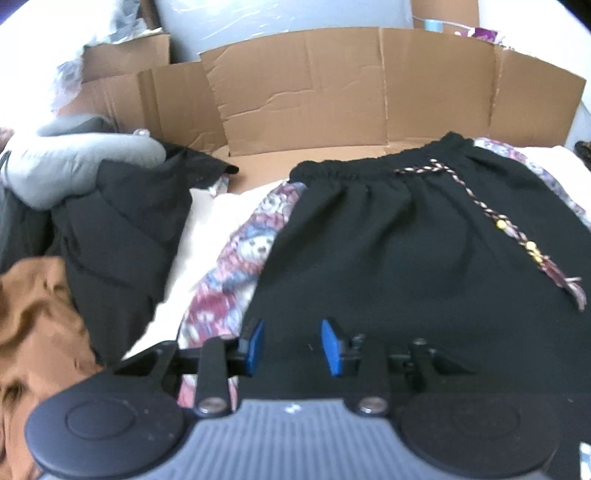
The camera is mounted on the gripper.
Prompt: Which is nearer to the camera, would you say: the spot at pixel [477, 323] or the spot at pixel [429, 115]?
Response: spot at pixel [477, 323]

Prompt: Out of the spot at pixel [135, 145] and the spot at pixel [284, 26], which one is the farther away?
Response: spot at pixel [284, 26]

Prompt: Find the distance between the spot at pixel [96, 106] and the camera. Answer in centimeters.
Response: 34

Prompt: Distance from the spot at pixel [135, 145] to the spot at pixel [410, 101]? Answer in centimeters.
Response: 41

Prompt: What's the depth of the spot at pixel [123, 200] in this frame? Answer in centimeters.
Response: 23

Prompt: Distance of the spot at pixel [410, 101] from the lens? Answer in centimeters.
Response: 36

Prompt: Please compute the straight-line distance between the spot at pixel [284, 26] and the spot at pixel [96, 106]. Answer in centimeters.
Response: 35

